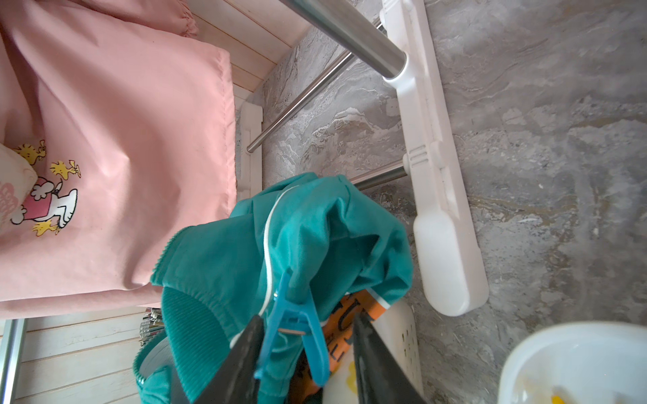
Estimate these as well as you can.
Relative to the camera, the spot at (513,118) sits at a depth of 17.8cm.
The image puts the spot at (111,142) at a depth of 28.7cm.
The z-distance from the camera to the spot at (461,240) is 16.9cm.
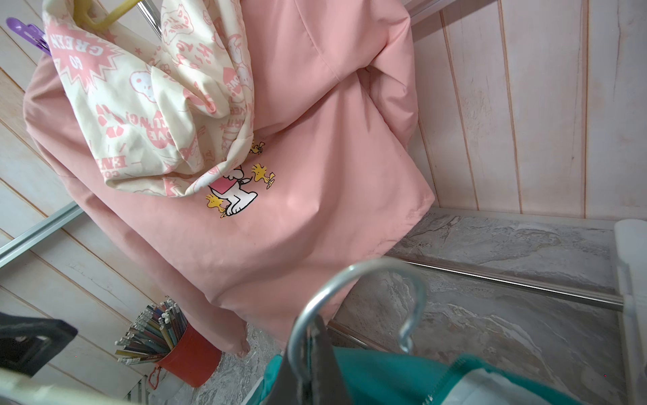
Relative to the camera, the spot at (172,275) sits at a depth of 31.7cm.
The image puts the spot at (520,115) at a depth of 35.0cm.
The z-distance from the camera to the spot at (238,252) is 28.8cm.
